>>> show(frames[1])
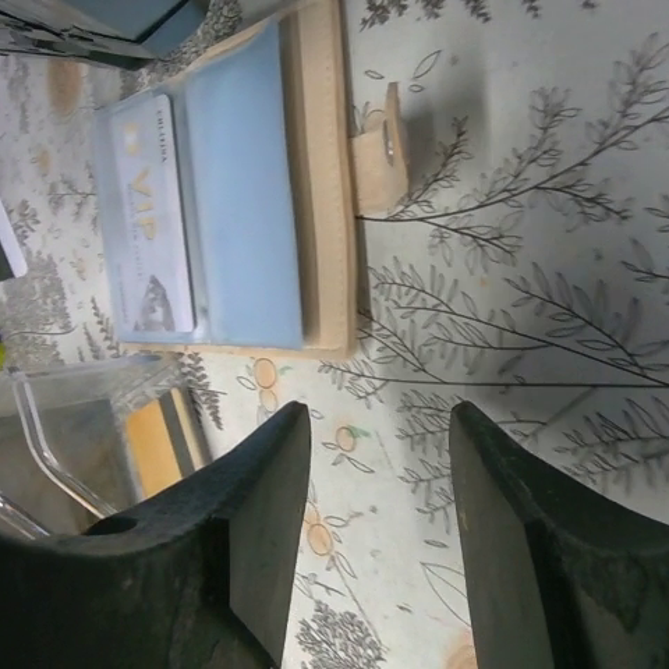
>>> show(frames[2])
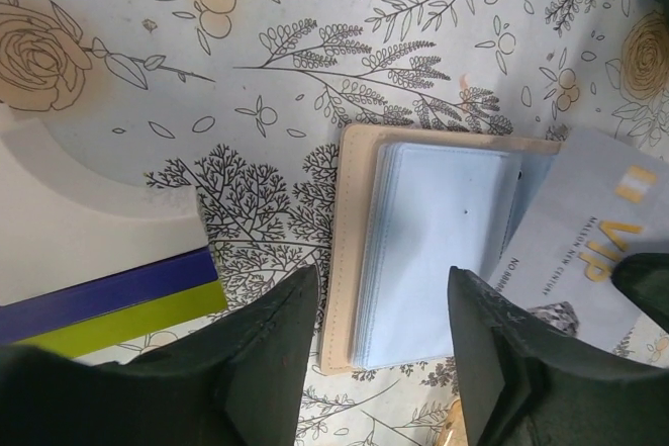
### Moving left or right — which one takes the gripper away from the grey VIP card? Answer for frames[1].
right

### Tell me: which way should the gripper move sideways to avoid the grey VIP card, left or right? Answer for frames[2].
left

